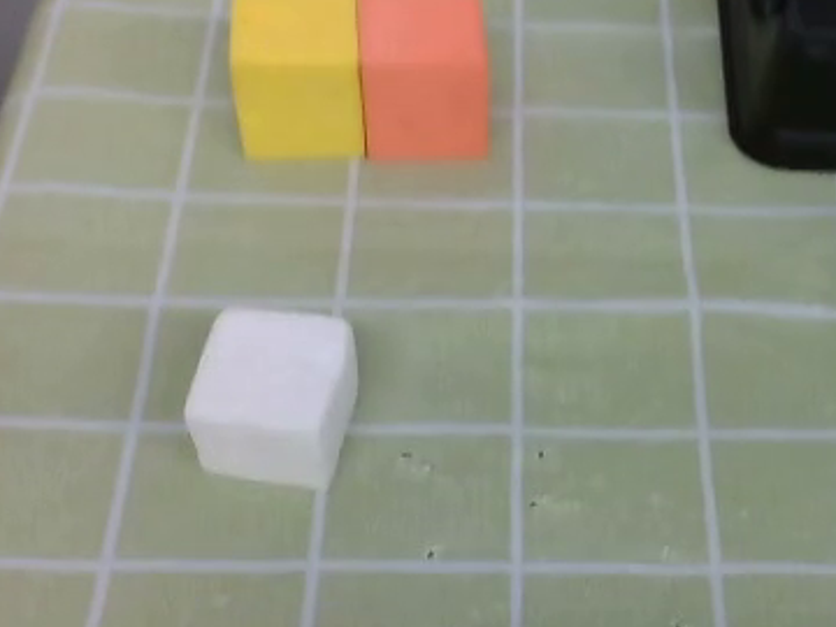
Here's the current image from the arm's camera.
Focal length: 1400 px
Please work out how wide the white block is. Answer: 4.1 centimetres
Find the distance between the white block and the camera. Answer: 34.7 centimetres
